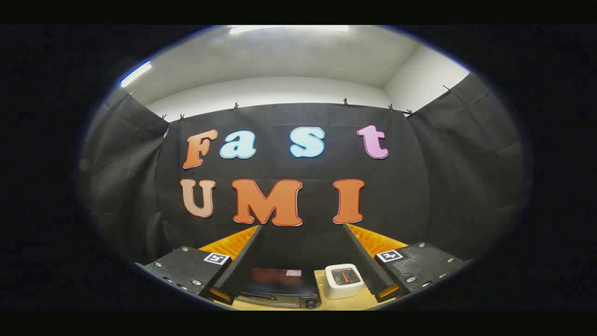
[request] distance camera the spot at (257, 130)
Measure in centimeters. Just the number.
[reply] 78.3
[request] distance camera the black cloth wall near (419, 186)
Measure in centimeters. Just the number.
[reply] 70.4
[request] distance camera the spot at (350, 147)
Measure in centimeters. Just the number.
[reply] 74.3
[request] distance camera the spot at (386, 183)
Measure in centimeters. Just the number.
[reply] 69.8
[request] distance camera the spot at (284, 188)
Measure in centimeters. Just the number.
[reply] 69.1
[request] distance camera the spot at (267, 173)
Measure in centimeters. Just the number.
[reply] 71.3
